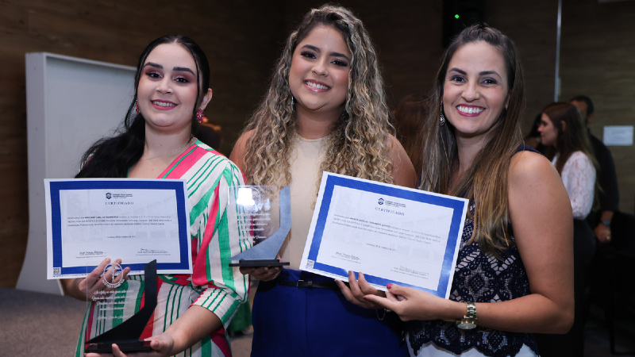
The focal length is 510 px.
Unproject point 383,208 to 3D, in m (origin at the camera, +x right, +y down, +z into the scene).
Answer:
(0.17, 0.08, 1.31)

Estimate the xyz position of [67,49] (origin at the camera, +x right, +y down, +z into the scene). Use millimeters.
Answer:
(-2518, -1297, 5086)

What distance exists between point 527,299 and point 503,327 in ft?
0.31

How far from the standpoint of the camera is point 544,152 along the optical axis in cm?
438

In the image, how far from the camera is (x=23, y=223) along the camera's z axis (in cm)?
486

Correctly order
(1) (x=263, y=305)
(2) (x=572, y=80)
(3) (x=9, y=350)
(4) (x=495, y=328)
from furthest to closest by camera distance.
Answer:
(2) (x=572, y=80) > (3) (x=9, y=350) > (1) (x=263, y=305) > (4) (x=495, y=328)

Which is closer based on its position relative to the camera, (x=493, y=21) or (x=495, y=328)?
(x=495, y=328)

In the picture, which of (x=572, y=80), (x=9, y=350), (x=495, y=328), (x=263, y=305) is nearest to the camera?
(x=495, y=328)

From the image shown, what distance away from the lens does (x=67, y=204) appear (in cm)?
125

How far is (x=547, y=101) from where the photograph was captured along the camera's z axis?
6.55 metres

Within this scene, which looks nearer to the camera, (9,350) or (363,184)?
(363,184)

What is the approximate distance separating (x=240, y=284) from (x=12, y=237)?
14.3ft

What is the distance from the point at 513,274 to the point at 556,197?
228 millimetres

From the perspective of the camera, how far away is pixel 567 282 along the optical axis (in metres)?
1.29

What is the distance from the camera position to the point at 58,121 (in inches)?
178

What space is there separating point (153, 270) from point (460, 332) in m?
0.81

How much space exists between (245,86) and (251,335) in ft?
15.2

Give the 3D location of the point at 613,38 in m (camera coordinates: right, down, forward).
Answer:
(3.63, -1.72, 6.21)

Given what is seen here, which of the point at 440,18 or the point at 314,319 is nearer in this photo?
the point at 314,319

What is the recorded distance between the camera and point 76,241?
4.10 feet

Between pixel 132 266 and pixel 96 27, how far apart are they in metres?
4.90

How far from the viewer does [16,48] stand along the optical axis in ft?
15.2

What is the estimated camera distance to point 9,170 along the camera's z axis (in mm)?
4711
